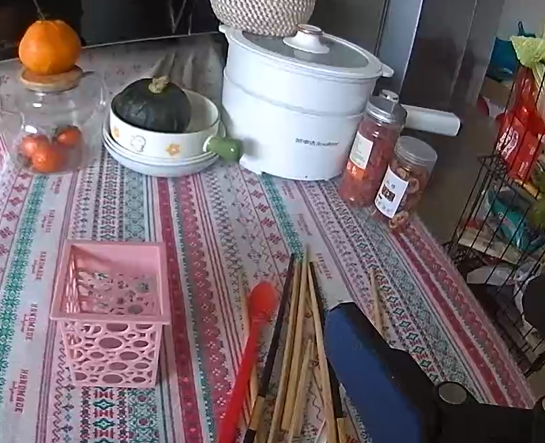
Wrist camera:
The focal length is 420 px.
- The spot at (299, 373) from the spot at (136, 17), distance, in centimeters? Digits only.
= 60.7
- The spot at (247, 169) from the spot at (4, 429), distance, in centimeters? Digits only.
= 47.8
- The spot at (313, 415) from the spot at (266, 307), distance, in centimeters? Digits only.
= 12.5
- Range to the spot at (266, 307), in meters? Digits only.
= 0.415
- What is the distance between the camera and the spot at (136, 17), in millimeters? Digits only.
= 619
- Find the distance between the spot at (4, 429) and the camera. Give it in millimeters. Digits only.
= 240
